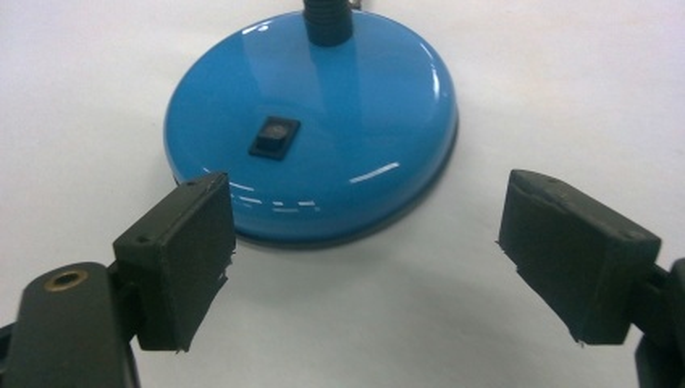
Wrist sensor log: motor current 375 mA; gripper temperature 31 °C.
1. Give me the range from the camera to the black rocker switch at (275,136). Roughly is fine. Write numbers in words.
One hundred forty-five millimetres.
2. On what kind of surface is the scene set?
The scene is set on a plain, whitish surface.
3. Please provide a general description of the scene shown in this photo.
A glossy blue, round base with a black switch and a dark, ribbed stem rests on a plain white surface. Two dark gripper fingers extend into view from the left and right sides, and they are open. Bright reflections of overhead lighting are visible on the base.
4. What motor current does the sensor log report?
375 mA
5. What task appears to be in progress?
Possibly approaching the blue lamp-like object.
